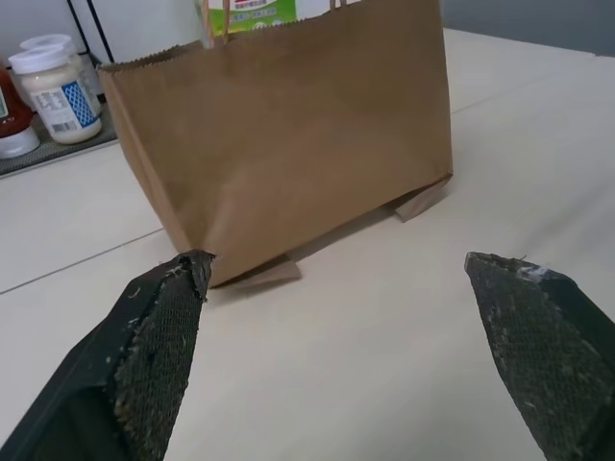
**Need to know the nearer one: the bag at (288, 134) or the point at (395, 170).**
I'd say the bag at (288, 134).

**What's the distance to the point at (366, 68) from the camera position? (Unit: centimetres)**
The point at (366, 68) sits about 22 centimetres away.

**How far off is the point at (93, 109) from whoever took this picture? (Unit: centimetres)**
That's 46 centimetres.

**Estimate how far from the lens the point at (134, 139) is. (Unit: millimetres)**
It's roughly 189 millimetres from the lens.

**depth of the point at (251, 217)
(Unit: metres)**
I'd estimate 0.23 metres.

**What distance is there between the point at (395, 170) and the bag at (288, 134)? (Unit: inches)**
Close to 3 inches.

